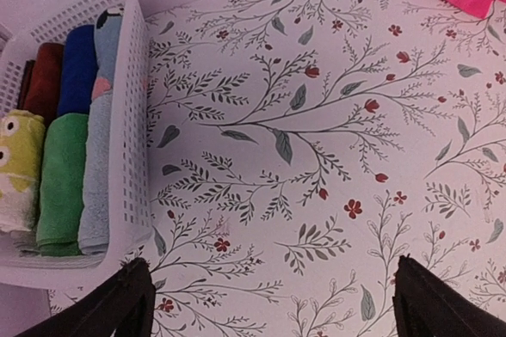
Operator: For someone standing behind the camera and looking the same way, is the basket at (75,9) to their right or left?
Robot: left
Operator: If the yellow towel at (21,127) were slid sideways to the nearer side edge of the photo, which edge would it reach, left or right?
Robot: left
